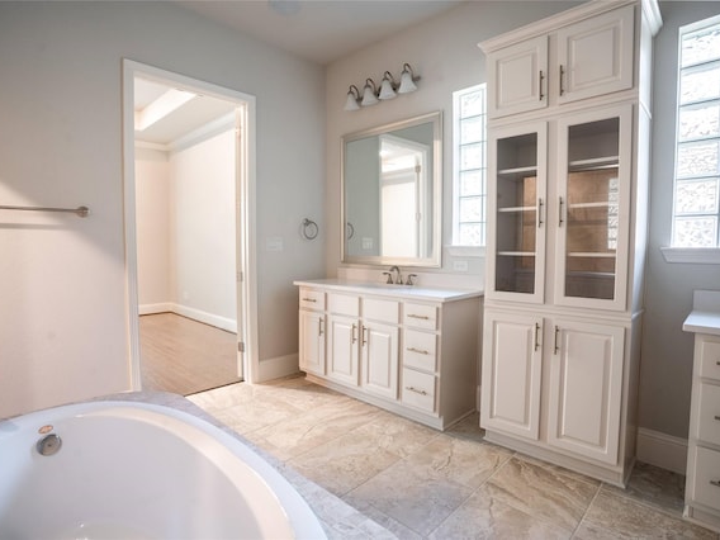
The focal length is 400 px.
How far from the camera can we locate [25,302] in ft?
7.24

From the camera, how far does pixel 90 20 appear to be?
2.38 m

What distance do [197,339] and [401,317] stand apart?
10.1 feet

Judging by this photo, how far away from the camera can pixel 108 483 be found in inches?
54.4

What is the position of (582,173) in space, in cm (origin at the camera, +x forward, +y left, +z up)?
(206, -113, 49)

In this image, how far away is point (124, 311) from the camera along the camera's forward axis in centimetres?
258

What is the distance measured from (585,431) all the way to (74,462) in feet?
7.24

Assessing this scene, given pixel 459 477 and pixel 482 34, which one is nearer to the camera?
pixel 459 477

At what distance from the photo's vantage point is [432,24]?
9.73 feet

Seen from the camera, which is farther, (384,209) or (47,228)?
(384,209)

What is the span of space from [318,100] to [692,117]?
109 inches

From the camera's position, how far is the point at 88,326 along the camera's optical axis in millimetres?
2430

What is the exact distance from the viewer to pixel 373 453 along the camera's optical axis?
2.22 m

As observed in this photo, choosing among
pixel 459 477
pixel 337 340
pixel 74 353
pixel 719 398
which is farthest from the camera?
pixel 337 340

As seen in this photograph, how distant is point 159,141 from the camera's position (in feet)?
20.1

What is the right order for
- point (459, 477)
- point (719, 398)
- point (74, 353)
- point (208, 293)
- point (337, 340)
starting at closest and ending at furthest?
point (719, 398)
point (459, 477)
point (74, 353)
point (337, 340)
point (208, 293)

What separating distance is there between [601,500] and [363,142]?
2.90 meters

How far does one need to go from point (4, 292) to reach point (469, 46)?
3.26 m

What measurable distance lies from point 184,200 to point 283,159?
3.30m

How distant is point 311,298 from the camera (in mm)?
3246

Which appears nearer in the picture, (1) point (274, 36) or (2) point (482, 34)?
(2) point (482, 34)

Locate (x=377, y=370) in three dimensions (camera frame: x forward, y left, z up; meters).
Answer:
(2.79, -0.12, -0.71)

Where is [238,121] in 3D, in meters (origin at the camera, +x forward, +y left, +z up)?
(3.26, 1.01, 1.24)
